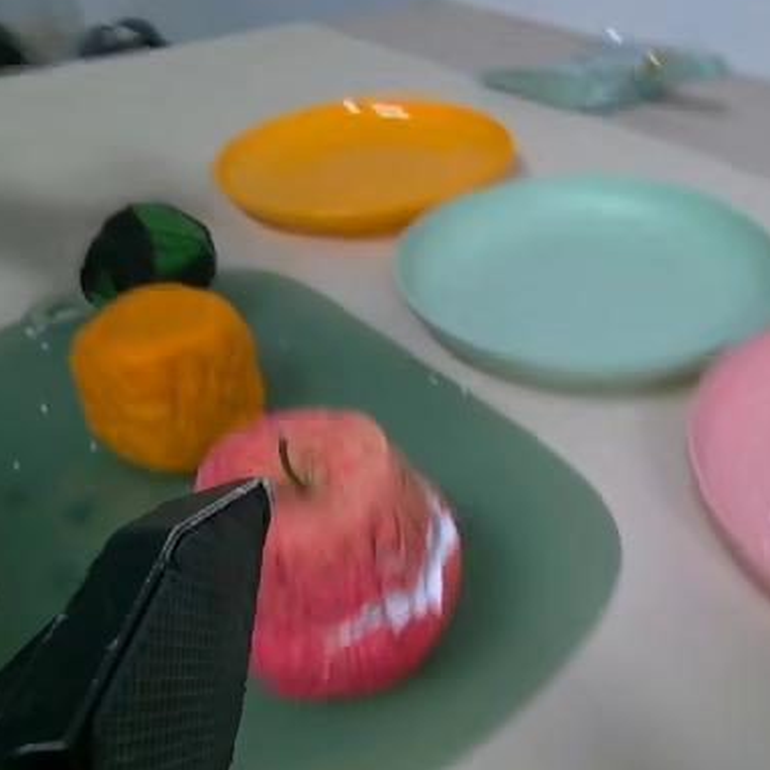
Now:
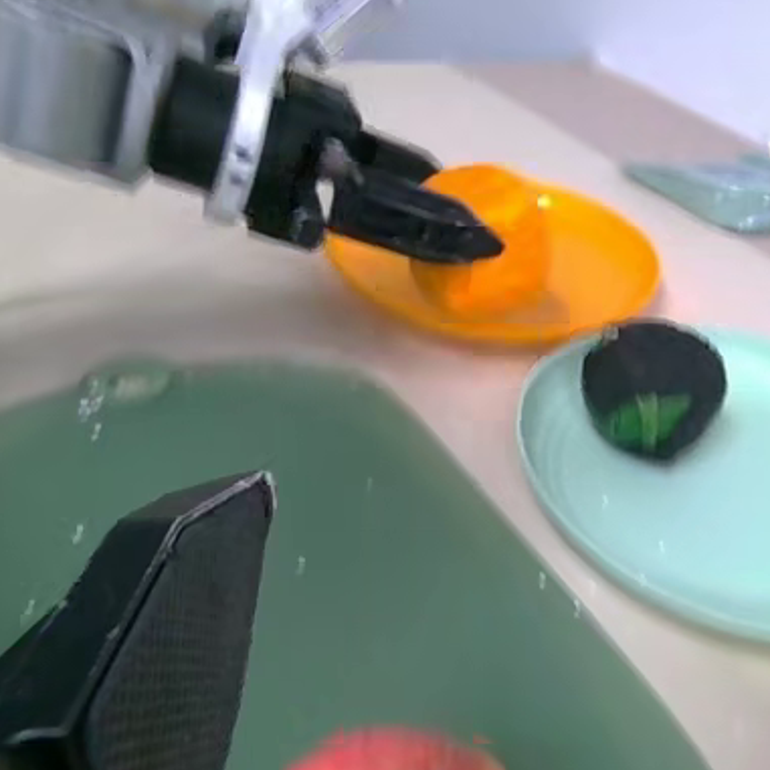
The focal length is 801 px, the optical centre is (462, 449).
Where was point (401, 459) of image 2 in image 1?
[306, 320]
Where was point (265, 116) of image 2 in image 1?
moved
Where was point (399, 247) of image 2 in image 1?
moved
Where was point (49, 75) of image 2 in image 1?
moved
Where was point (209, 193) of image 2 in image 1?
moved
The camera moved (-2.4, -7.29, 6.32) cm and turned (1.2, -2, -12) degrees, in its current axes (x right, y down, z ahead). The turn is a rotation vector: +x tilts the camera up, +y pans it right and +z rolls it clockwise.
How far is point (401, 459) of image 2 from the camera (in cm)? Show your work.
Match in image 1: (306, 320)
Lens distortion: small
With the camera's turn undone = (306, 320) rotated by (-1.2, 2, 12) degrees = (363, 311)
Disparity in y = 311 - 459 = -148 px
Pixels from centre = 311 - 449 = -138 px
Depth = (focal length × move down - pixels from centre × move ahead) / disparity = (801 × (-7.29) - (-138) × 6.32) / (-148) = (-5839.29 - (-872.16)) / (-148) = -4967.13 / (-148) = 33.6 cm
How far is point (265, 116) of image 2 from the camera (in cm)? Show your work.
Match in image 1: it moved, so can't triangulate
Estimated depth ≈ 29.6 cm
